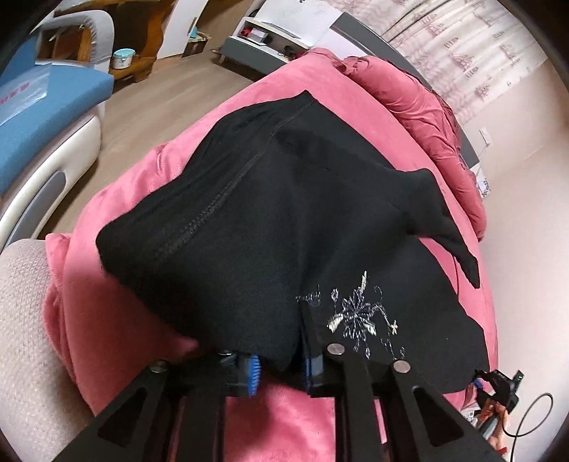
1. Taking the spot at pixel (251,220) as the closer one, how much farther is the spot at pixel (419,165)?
It's 50.7 centimetres farther away.
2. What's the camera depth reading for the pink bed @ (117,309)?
It's roughly 8.5 centimetres from the lens.
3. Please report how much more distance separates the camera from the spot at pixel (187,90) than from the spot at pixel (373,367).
I'd say 82.0 centimetres.
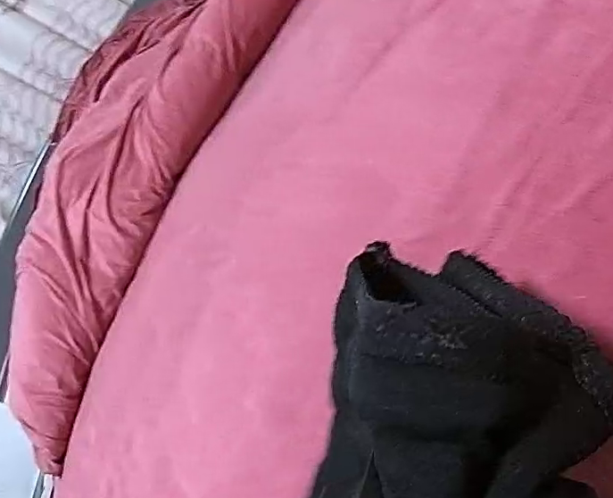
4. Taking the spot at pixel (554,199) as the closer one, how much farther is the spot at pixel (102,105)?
It's 122.3 centimetres farther away.
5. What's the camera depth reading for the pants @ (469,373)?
It's roughly 8.7 centimetres from the lens.
